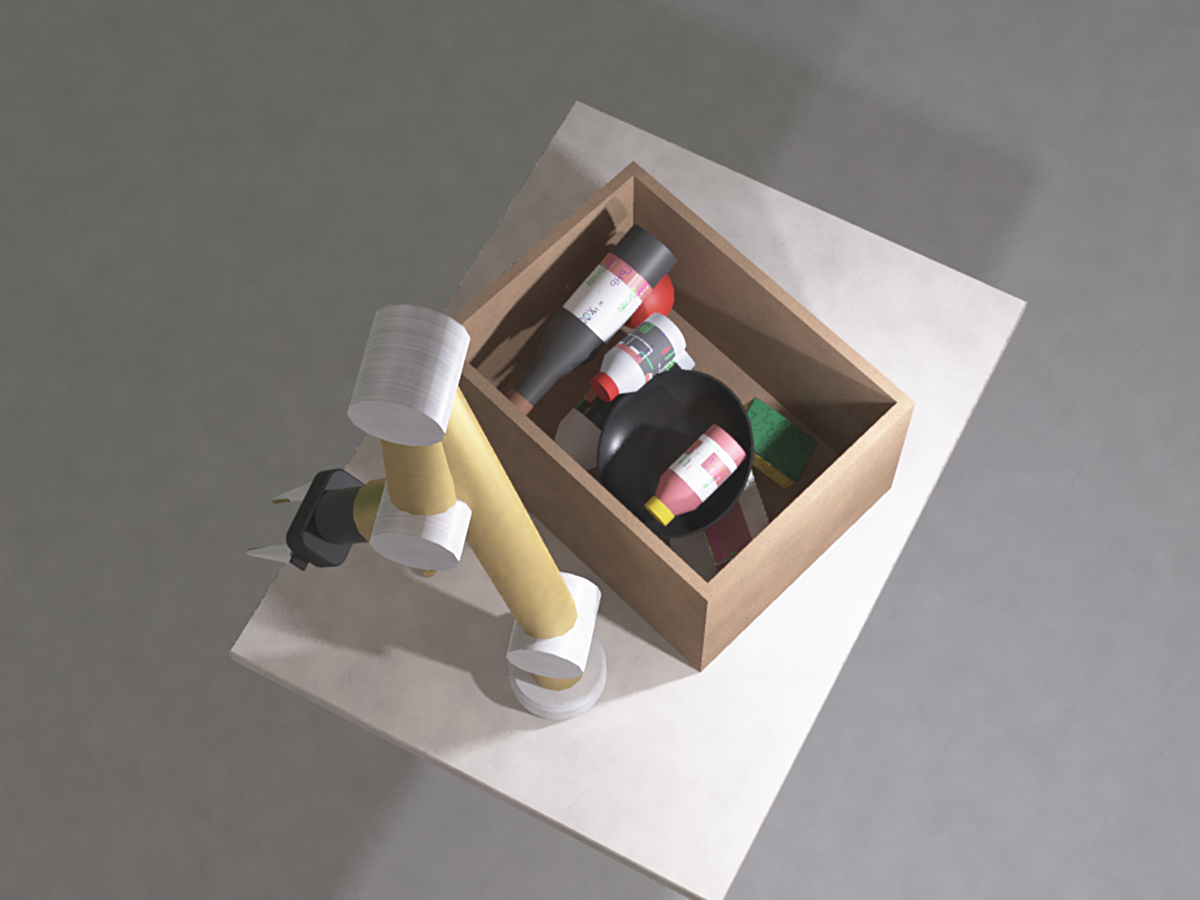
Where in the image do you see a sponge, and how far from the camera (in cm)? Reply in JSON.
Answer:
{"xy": [778, 444], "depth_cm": 238.5}

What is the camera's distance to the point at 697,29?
369.3 centimetres

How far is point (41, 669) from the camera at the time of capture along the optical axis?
10.654 ft

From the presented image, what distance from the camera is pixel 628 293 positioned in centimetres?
229.3

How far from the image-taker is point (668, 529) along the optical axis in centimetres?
228.8

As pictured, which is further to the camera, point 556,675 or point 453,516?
point 556,675

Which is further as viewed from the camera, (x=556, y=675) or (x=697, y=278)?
(x=697, y=278)

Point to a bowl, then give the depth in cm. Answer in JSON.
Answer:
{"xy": [663, 437], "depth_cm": 233.5}

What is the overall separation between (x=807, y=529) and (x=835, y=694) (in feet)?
3.332

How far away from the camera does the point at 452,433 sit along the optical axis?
1772mm

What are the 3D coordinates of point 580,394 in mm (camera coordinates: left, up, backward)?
(22, 62, -2472)

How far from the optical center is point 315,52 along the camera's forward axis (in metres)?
3.681

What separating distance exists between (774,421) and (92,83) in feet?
5.678

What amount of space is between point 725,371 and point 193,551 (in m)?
1.151

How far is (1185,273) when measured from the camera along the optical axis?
3498 mm

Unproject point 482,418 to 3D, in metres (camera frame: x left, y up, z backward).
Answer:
(0.122, 0.033, -2.300)

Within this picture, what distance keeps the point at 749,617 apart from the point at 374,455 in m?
0.455

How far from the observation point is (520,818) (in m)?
3.150
